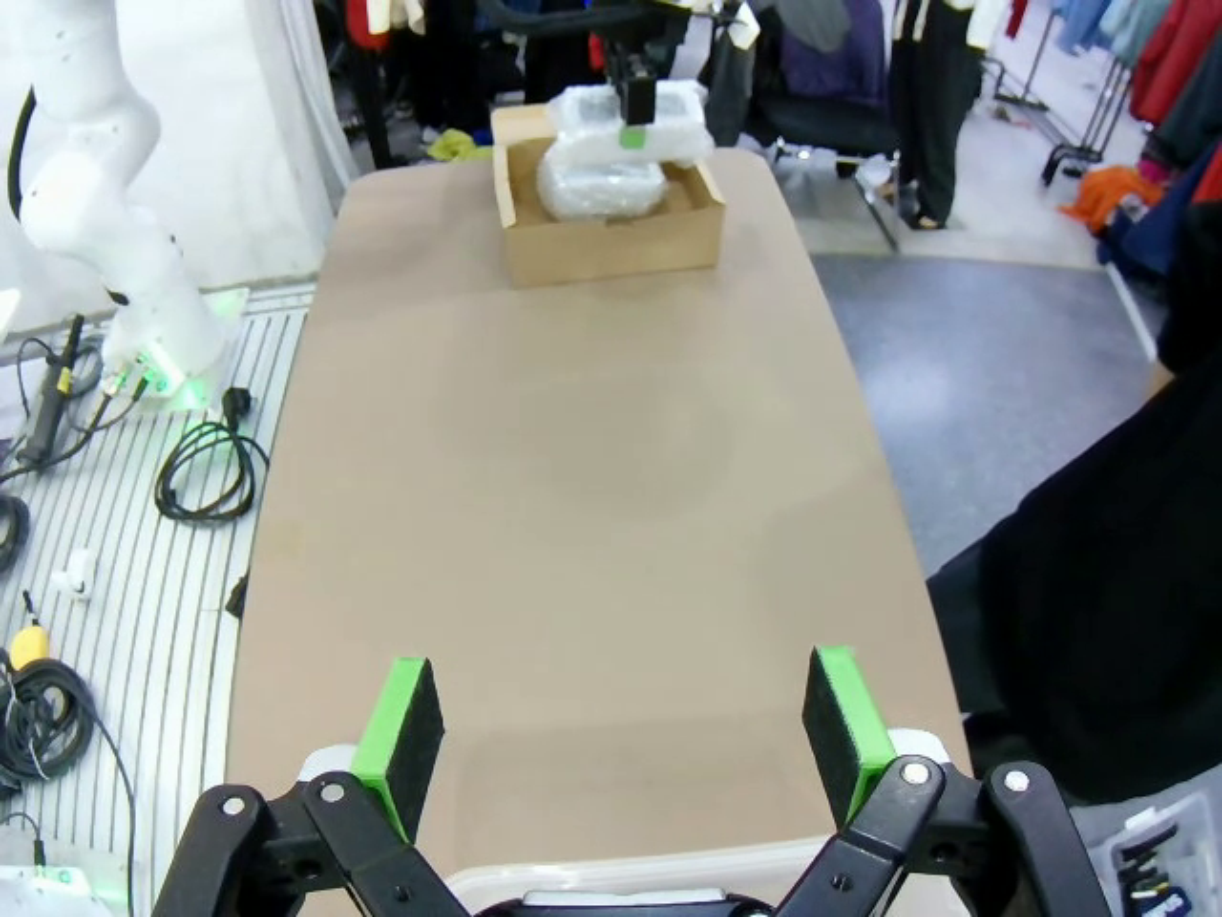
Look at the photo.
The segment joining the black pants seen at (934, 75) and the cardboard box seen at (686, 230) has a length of 1.760 m.
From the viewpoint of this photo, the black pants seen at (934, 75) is 1.810 m away.
